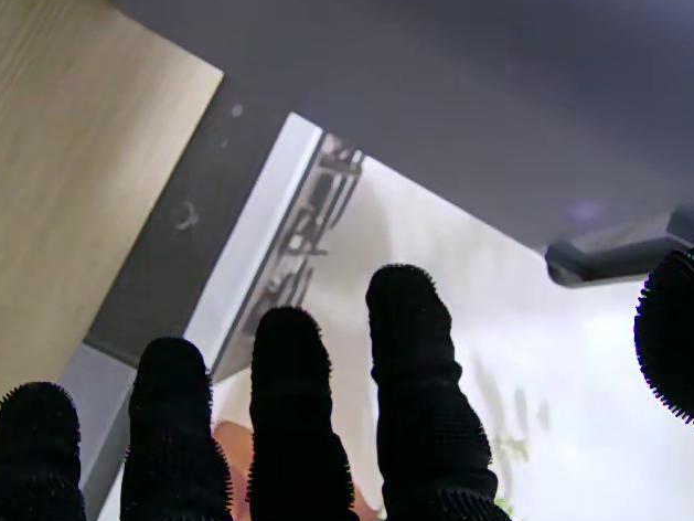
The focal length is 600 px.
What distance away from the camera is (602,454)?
46.5cm

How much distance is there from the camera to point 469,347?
48.0cm

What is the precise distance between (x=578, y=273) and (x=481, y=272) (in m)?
0.227

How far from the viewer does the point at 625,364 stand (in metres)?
0.478

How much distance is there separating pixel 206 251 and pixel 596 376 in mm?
328

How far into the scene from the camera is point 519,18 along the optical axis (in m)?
0.152

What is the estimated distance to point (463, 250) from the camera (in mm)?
494

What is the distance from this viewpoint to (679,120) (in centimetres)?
15.3

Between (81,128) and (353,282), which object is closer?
(81,128)

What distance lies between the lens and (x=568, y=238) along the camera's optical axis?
245mm

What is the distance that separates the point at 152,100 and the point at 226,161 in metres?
0.132

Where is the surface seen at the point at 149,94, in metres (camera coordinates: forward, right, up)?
(0.374, -0.123, 0.104)

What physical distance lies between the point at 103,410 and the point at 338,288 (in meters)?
0.212

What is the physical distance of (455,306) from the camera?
48.6 cm

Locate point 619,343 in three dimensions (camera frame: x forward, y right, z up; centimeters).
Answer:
(48.1, 21.6, -6.6)

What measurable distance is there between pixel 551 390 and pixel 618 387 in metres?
0.053

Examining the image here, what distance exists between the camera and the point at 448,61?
0.182 meters

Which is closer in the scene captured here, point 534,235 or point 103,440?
point 534,235

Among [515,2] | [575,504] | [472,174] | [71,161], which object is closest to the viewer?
[515,2]

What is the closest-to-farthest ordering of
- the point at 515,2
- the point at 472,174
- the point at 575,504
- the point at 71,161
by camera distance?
the point at 515,2 < the point at 472,174 < the point at 71,161 < the point at 575,504

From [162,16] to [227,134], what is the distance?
0.261 meters

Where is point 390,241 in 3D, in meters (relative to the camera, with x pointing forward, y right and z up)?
(0.498, 0.035, 0.016)

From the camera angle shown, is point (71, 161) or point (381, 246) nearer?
point (71, 161)
